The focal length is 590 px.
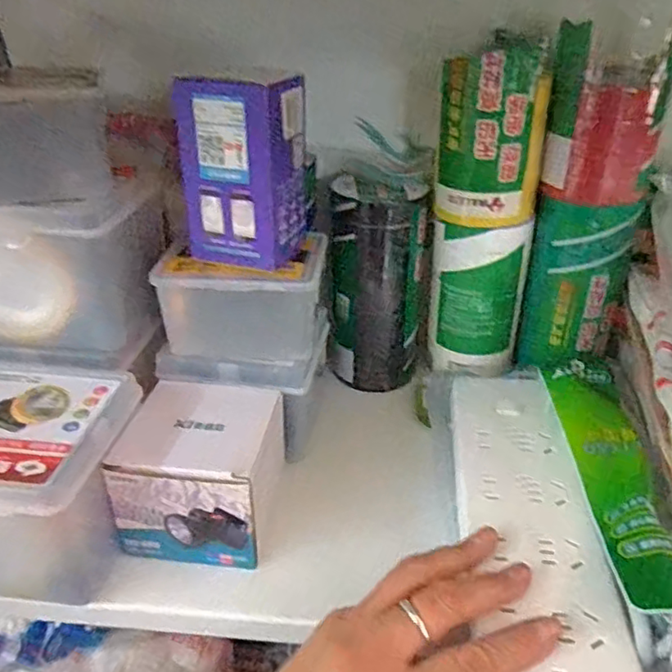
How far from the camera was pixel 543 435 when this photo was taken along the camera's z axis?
1.241ft

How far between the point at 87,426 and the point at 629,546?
0.28 metres

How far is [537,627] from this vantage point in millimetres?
263

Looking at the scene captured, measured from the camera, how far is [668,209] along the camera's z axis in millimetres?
395

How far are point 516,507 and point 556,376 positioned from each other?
115mm

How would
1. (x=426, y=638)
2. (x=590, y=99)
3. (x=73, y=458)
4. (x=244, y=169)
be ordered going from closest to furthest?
1. (x=426, y=638)
2. (x=73, y=458)
3. (x=244, y=169)
4. (x=590, y=99)

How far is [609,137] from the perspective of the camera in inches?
14.35

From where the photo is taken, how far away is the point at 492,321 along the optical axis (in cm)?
44.5

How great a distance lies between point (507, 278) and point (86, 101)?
29.0 centimetres

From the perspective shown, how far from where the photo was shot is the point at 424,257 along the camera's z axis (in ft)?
1.47

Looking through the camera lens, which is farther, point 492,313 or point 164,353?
point 492,313

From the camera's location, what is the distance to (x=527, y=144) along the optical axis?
14.45 inches

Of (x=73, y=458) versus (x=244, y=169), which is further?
(x=244, y=169)

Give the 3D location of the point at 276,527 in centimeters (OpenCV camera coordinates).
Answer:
(-4.7, 15.0, 45.8)

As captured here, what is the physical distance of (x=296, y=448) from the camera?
39.8 centimetres

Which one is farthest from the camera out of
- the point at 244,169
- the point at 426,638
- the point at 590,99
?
the point at 590,99

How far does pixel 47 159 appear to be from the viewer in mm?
315

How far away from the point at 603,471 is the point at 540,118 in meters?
0.22

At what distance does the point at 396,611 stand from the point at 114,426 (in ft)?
0.57

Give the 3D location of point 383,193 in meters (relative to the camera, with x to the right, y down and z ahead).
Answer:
(0.033, -0.099, 0.406)

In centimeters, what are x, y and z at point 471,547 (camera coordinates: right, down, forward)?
(7.0, 11.0, 30.2)

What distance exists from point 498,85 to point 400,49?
134 mm

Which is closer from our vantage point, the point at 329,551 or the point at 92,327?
the point at 92,327
